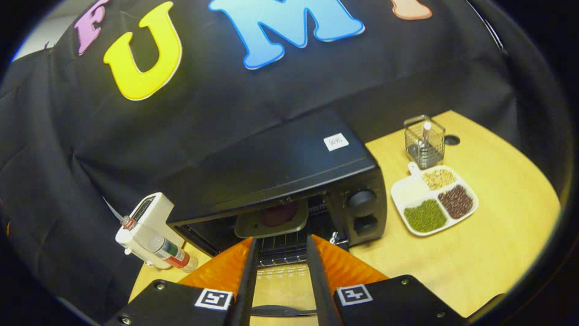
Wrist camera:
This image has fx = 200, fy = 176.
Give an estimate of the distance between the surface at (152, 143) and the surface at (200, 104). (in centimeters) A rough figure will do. Just about 21 cm.
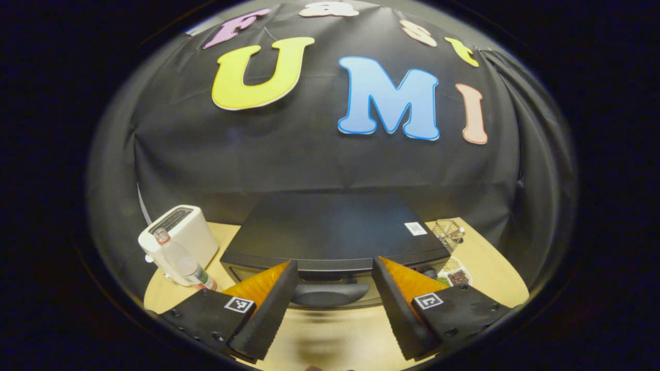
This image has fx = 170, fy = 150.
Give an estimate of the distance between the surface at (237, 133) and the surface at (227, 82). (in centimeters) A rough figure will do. Just about 21 cm.
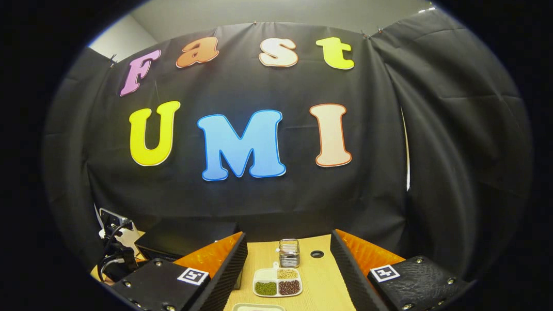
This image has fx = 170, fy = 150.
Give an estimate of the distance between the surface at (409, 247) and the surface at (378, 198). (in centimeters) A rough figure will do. Just about 38 cm.
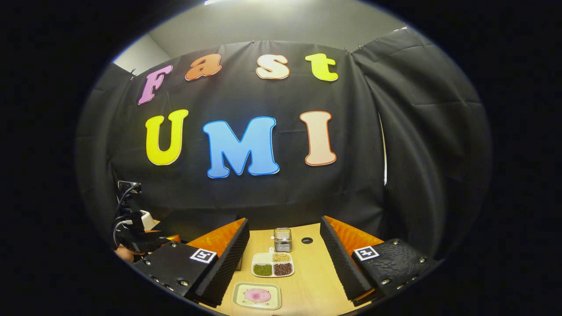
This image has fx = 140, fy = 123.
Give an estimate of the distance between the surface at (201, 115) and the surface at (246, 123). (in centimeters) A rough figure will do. Just about 24 cm.
